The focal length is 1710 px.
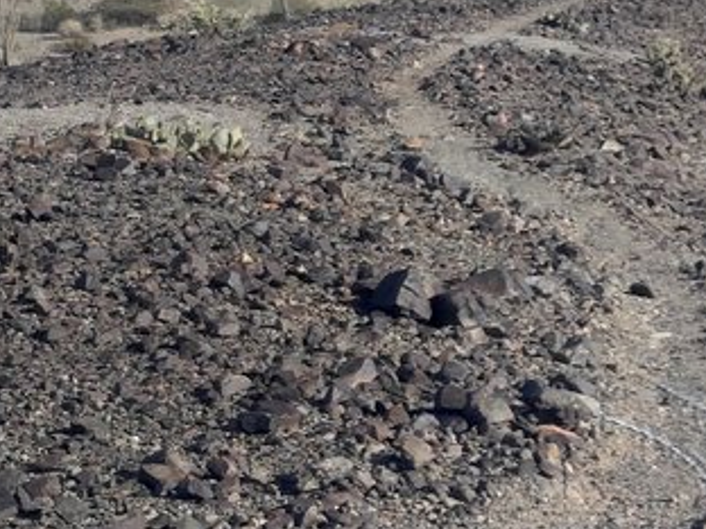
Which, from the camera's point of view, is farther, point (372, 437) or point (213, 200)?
point (213, 200)

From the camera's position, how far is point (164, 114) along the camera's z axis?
38.3ft

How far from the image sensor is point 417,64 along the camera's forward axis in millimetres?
13523

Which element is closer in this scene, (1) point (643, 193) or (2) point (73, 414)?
(2) point (73, 414)

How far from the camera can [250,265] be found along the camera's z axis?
8371mm

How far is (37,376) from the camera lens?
7.22 metres

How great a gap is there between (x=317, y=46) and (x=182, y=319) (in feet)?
21.0

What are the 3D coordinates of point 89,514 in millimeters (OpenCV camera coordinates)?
(-947, 897, 6149)

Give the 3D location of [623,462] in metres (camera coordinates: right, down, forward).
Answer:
(1.08, 0.79, 6.99)

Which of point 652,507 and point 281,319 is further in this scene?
point 281,319

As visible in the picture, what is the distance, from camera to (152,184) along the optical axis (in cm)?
966

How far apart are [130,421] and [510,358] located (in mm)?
1804

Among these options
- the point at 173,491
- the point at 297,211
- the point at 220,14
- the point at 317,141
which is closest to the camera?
the point at 173,491

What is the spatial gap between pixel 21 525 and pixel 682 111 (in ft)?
25.2

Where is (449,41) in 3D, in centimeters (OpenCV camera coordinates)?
(82, -191, 1467)

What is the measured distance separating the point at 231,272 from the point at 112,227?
3.21ft

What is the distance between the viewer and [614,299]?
29.0 ft

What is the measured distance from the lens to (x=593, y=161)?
36.0 feet

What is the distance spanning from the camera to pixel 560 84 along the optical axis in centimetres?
1307

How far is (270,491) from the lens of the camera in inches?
252

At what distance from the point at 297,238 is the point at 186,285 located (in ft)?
2.86

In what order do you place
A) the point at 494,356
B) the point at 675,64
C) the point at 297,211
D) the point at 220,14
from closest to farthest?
1. the point at 494,356
2. the point at 297,211
3. the point at 675,64
4. the point at 220,14

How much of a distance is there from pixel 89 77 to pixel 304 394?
22.5 ft
